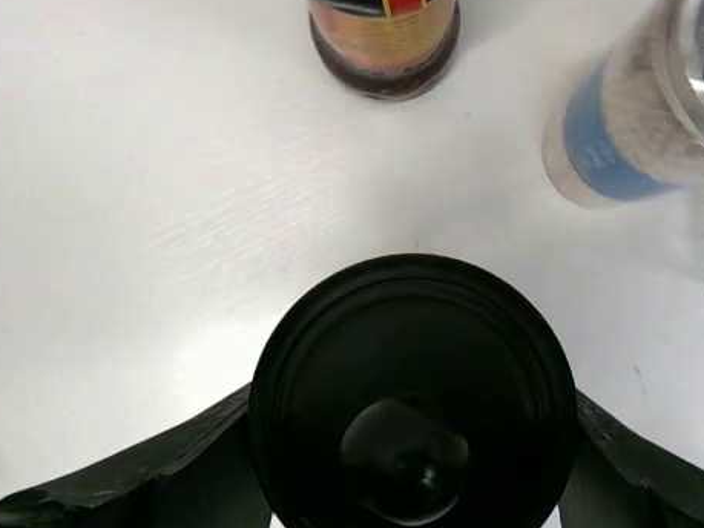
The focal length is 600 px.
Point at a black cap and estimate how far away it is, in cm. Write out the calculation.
Position in the image: (414, 393)
Endpoints: (252, 432), (576, 409)
Size in the image = sqrt((576 - 252)^2 + (432 - 409)^2) = 325 px
Actual size: about 6.0 cm
Depth = focal length * actual size / size in the image = 600 * 6.0 / 325 = 11.1 cm
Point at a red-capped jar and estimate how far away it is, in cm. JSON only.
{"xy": [384, 6], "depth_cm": 18.3}
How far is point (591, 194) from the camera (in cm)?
27.1
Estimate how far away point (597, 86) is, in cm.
20.5
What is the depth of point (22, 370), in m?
0.294
